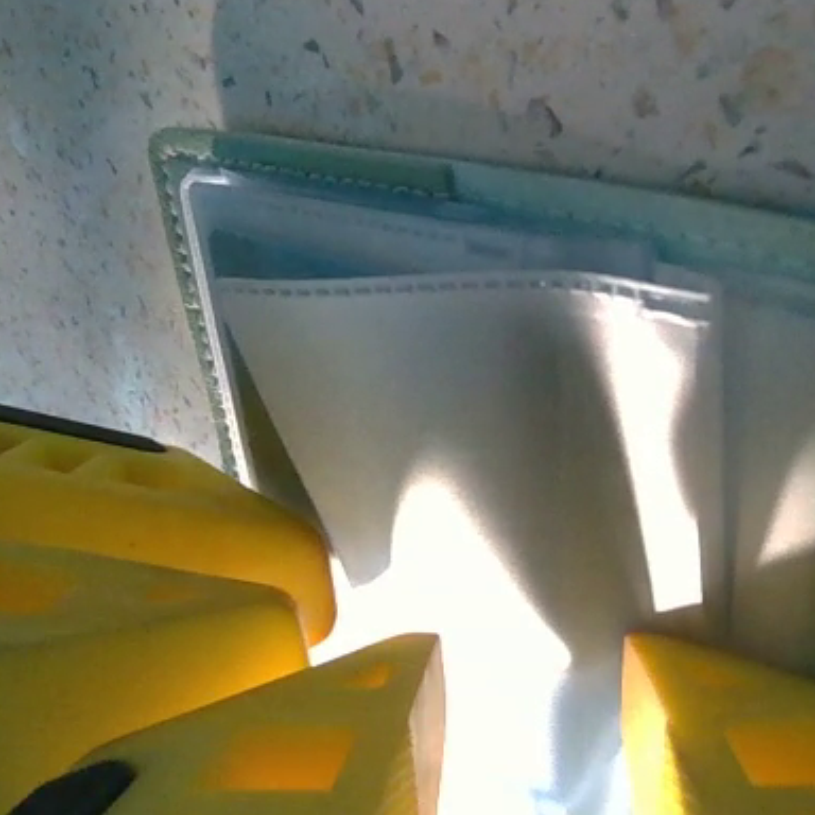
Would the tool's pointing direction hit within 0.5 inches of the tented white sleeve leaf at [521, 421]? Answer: no
